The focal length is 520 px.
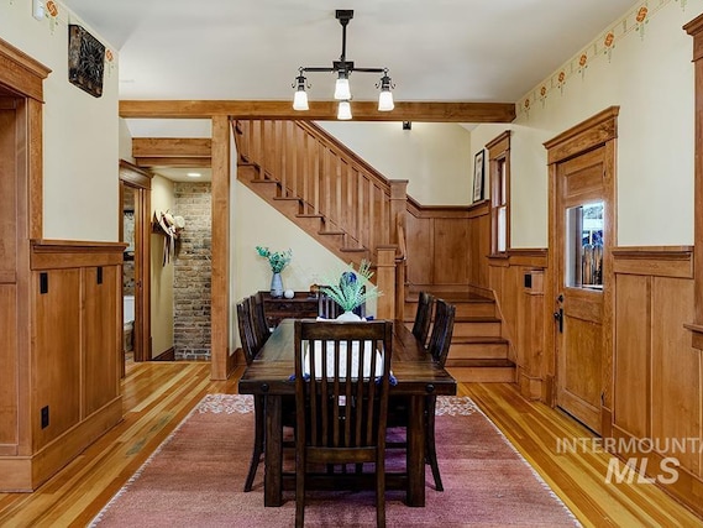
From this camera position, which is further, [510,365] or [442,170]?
[442,170]

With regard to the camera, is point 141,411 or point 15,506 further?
point 141,411

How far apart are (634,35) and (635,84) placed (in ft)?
1.05

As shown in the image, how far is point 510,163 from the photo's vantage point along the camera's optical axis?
550 centimetres

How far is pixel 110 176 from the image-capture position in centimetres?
381

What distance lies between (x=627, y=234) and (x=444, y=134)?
437 cm

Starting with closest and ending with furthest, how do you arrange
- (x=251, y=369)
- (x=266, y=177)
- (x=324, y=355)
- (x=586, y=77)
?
(x=324, y=355)
(x=251, y=369)
(x=586, y=77)
(x=266, y=177)

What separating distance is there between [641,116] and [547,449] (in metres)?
2.17

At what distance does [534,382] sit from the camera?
4.63m

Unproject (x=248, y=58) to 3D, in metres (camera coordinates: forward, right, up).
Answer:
(4.05, -0.81, 1.61)

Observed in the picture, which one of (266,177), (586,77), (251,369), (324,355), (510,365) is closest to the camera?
(324,355)

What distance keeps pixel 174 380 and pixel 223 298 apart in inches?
37.4

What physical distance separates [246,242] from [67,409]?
126 inches

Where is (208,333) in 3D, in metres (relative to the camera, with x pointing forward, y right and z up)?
(7.66, -2.13, -1.03)

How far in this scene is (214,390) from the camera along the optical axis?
483 cm

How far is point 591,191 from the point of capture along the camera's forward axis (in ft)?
12.5

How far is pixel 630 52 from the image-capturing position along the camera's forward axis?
3.26m

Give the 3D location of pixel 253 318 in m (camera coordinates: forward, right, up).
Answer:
(3.23, -0.61, -0.34)

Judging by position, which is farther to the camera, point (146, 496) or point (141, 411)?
point (141, 411)

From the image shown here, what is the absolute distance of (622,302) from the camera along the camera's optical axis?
10.8 ft

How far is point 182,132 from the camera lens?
240 inches

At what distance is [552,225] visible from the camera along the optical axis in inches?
172

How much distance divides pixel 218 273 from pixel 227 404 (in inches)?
55.6
